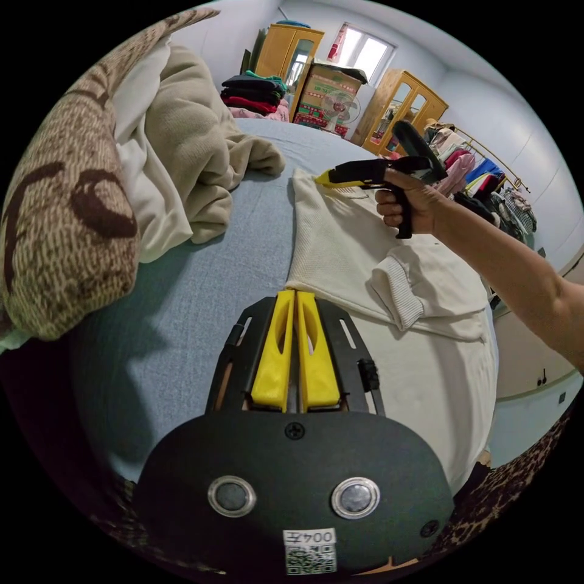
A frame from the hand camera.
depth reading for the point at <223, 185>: 19.5 centimeters
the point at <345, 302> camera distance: 19.2 centimeters
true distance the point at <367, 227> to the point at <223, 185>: 24.2 centimeters
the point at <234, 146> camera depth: 22.8 centimeters
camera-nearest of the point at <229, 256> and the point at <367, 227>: the point at <229, 256>
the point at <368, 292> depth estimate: 21.3 centimeters
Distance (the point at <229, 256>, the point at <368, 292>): 17.9 centimeters
